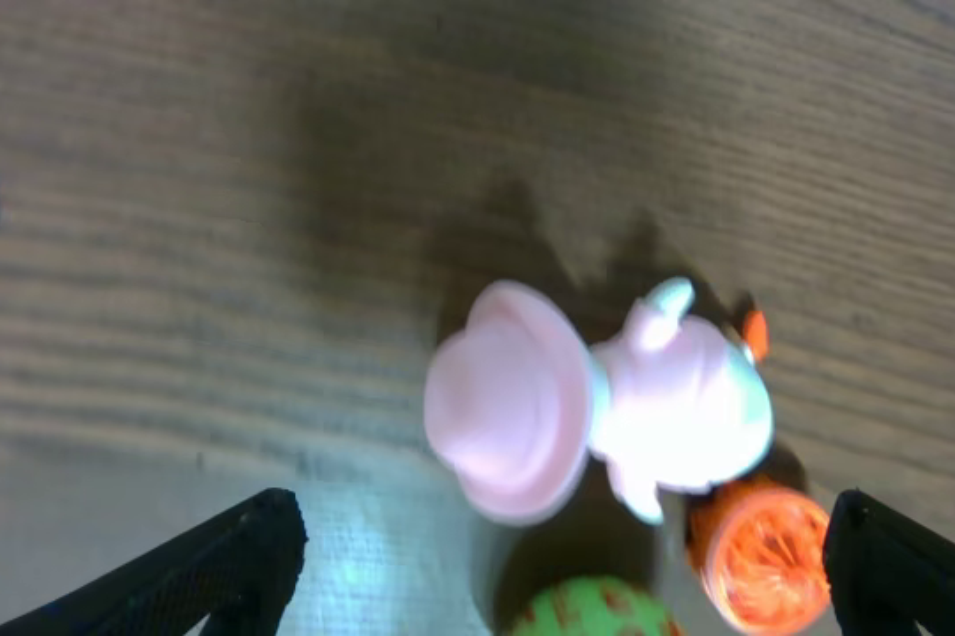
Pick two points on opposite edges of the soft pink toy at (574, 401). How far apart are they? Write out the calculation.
Physical span ≈ 10.2 cm
Opposite edges: (425, 403), (768, 400)
Span in pixels = √((768 - 425)² + (403 - 400)²) = 343 px
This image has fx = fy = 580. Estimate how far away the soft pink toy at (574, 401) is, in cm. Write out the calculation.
Depth = focal length × physical span / span in pixels = 580 × 10.2 / 343 = 17.2 cm
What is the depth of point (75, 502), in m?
0.175
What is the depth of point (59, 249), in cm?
17.0
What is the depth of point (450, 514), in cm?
20.0
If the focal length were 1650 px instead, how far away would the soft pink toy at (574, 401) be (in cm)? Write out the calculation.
Depth = focal length × physical span / span in pixels = 1650 × 10.2 / 343 = 49.1 cm
